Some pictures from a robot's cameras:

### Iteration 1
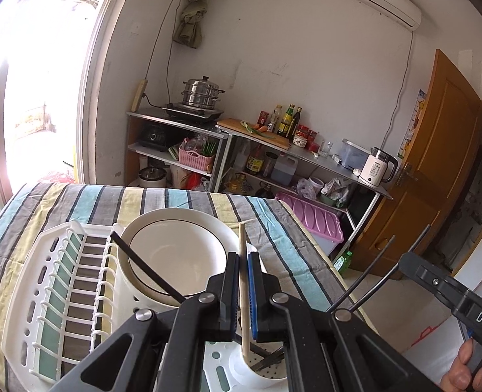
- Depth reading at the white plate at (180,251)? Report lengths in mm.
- 246 mm.
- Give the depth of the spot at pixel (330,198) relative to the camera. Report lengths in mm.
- 1434 mm.

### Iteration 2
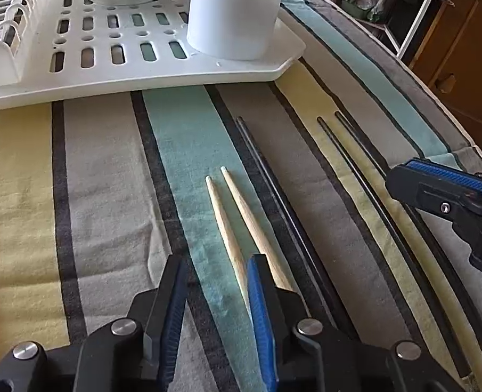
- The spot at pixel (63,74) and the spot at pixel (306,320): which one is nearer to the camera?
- The spot at pixel (306,320).
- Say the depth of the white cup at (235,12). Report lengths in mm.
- 196 mm.

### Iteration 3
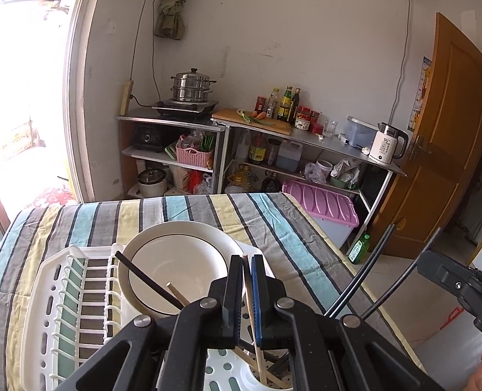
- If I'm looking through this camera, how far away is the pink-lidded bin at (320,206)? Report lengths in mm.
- 1288 mm.
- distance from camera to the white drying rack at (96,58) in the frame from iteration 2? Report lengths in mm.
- 202 mm.

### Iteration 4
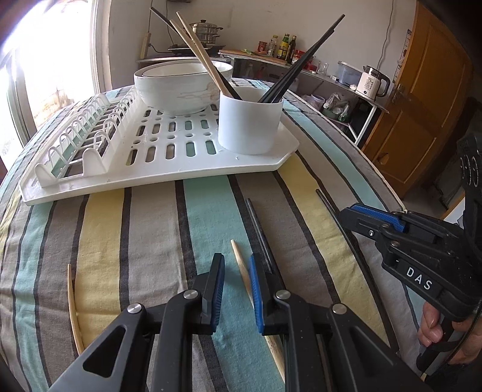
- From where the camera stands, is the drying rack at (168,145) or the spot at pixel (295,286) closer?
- The spot at pixel (295,286).
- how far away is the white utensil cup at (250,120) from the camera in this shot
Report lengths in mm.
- 161 mm.
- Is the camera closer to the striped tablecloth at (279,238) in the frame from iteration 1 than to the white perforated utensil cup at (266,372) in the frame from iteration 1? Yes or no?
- No.
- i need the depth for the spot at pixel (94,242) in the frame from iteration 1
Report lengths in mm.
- 258 mm.
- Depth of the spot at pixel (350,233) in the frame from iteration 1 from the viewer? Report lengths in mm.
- 1294 mm.
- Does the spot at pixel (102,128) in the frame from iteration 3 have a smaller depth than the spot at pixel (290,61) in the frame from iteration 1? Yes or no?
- Yes.
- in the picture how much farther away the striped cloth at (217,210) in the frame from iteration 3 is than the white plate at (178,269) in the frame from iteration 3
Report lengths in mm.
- 206 mm.
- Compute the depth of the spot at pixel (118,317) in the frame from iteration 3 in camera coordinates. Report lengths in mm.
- 210 mm.
